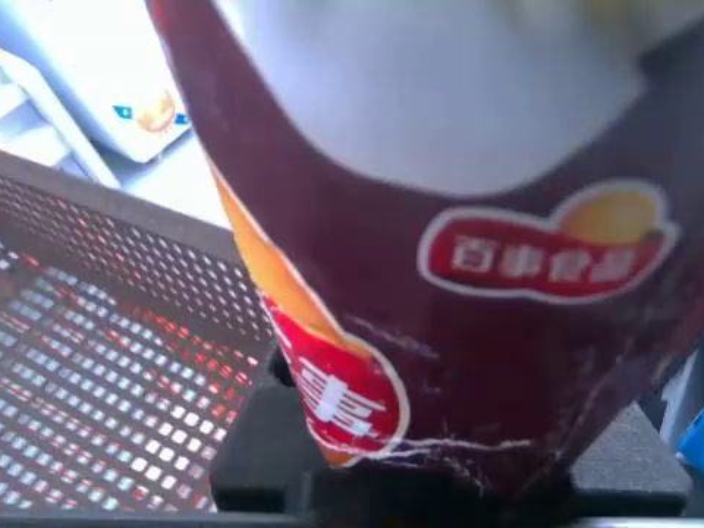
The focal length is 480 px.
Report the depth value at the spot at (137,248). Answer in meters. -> 0.265 meters
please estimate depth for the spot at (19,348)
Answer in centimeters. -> 29.9 centimeters
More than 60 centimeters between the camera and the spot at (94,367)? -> no
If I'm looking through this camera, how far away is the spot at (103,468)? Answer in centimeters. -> 24.9 centimeters
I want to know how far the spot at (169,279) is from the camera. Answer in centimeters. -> 26.9 centimeters
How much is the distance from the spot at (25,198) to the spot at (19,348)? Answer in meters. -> 0.089 meters
